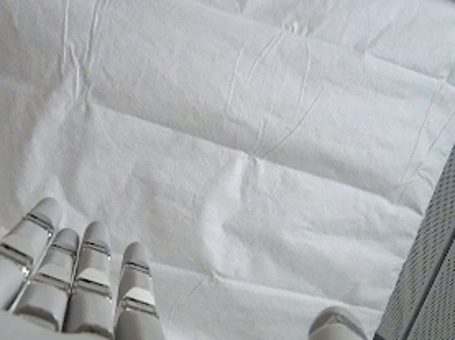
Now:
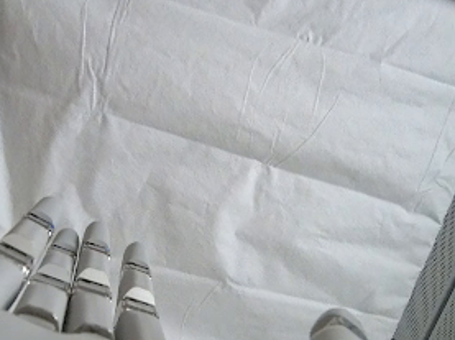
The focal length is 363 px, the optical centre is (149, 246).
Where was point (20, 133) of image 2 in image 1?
[0, 122]
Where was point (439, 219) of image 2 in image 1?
[421, 210]
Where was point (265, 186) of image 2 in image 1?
[251, 178]
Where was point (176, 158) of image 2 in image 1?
[162, 149]
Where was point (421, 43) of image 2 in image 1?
[403, 35]
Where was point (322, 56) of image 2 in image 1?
[307, 47]
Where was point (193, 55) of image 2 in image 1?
[178, 42]
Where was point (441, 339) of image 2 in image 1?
[422, 331]
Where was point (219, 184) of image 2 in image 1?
[205, 176]
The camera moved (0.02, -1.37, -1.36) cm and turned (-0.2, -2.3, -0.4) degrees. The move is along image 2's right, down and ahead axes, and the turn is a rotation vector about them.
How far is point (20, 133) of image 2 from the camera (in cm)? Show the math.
Match in image 1: (0, 122)
Lens distortion: small, but non-square pixels can throw off triangulation
Estimated depth ~ 58.5 cm
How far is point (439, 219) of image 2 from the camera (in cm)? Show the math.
Match in image 1: (421, 210)
Lens distortion: small
Without the rotation = (421, 210) rotated by (0.2, 2.3, 0.4) degrees = (445, 210)
Parallax in y = 210 - 219 = -9 px, too small to triangulate
Estimated depth ~ 70.3 cm
